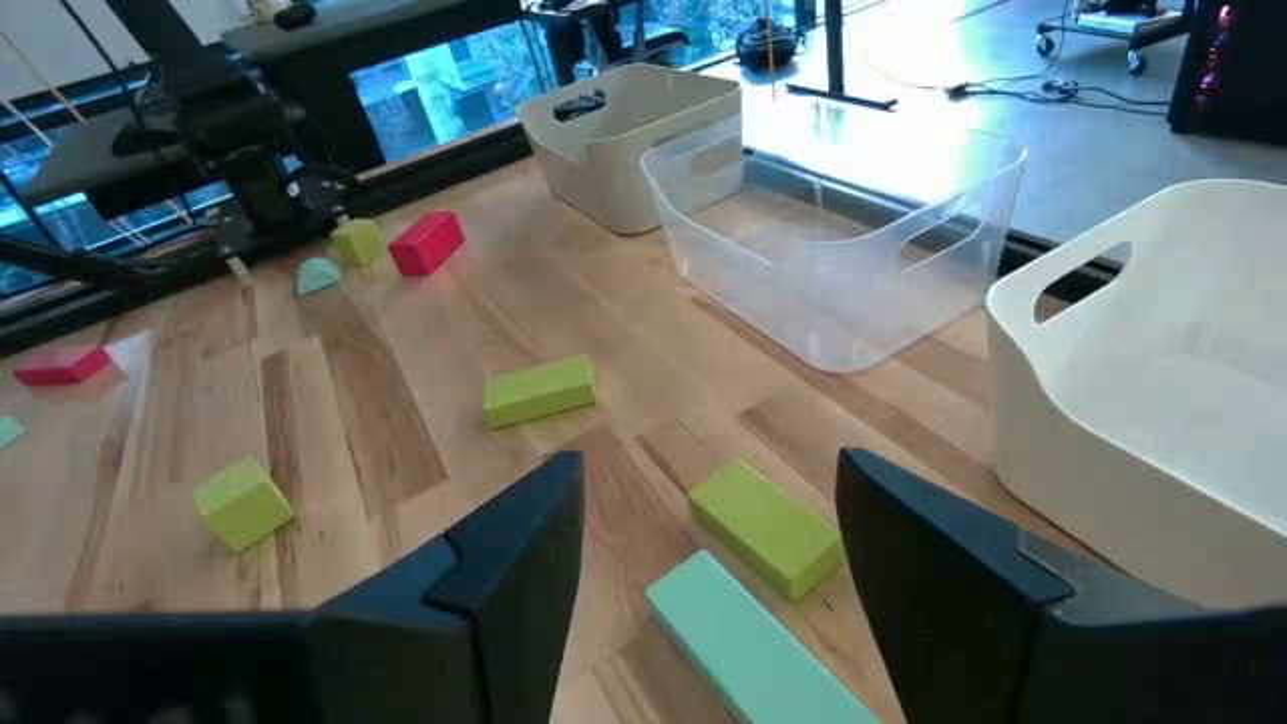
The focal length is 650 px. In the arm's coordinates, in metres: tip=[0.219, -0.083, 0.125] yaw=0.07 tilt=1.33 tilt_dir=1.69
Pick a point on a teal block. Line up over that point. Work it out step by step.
Teal block: pixel (779, 690)
Going straight down, the gripper lands: below the image
Gap right in the image ≈ 0.002 m
Gap up in the image ≈ 0.031 m
Image right, in the arm's axes = (cos(yaw), sin(yaw)) = (cos(0.07), sin(0.07)) = (0.998, 0.070)
Image up, in the arm's axes = (-sin(yaw), cos(yaw)) = (-0.070, 0.998)
Move = gap right * image right + gap up * image up = 0.002 * (0.998, 0.070) + 0.031 * (-0.070, 0.998) = (0.000, 0.031) m
Target = tip + move = (0.219, -0.083) + (0.000, 0.031) = (0.219, -0.052) m
Distance to move = sqrt(0.000^2 + 0.031^2) = 0.031 m
Lined up before moving (within 0.02 m)? 0.031 >= 0.02, so no
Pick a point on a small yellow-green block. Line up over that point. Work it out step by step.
Small yellow-green block: pixel (543, 391)
Going straight down, the gripper lands: below the image
Gap right in the image ≈ -0.099 m
Gap up in the image ≈ 0.205 m
Image right, in the arm's axes = (cos(yaw), sin(yaw)) = (cos(0.07), sin(0.07)) = (0.998, 0.070)
Image up, in the arm's axes = (-sin(yaw), cos(yaw)) = (-0.070, 0.998)
Move = gap right * image right + gap up * image up = -0.099 * (0.998, 0.070) + 0.205 * (-0.070, 0.998) = (-0.113, 0.198) m
Target = tip + move = (0.219, -0.083) + (-0.113, 0.198) = (0.106, 0.115) m
Distance to move = sqrt((-0.113)^2 + 0.198^2) = 0.228 m
Lined up before moving (within 0.02 m)? 0.228 >= 0.02, so no
